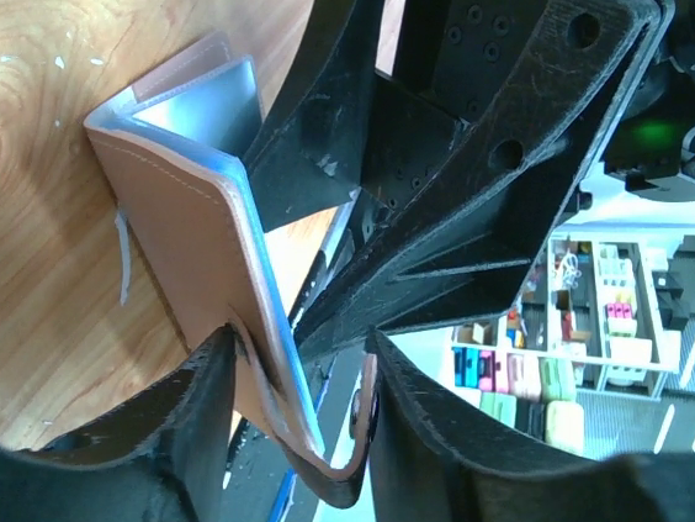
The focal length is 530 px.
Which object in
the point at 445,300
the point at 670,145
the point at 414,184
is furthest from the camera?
the point at 670,145

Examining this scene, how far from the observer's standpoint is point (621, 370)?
427.4 cm

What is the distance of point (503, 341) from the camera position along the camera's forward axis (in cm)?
451.7

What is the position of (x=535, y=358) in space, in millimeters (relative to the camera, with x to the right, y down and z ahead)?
(1507, 788, 4400)

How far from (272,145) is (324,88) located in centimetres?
2.6

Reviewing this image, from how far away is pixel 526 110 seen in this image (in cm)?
13.9

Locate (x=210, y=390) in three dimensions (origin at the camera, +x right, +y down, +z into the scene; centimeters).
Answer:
(-2.7, 2.5, 10.1)

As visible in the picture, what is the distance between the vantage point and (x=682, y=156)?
245 millimetres

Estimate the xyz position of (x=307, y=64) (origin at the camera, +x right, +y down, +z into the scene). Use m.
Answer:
(-0.014, -0.066, 0.180)

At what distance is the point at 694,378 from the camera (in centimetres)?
418.4

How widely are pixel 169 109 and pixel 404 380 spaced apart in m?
0.125

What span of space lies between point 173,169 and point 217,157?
1.1cm

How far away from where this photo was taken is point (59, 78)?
13.7 cm

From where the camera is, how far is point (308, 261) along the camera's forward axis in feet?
1.037

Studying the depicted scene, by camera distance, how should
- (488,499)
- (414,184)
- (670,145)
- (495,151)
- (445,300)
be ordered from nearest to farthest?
(488,499), (495,151), (445,300), (414,184), (670,145)

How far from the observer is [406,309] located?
17.4cm

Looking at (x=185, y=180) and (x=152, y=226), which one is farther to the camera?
(x=152, y=226)

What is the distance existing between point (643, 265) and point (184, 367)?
204.70 inches

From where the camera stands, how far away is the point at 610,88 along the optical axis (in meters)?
0.136

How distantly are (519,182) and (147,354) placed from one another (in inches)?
5.19

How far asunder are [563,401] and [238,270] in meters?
4.445

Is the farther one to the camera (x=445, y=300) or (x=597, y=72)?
(x=445, y=300)

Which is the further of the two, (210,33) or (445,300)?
(210,33)
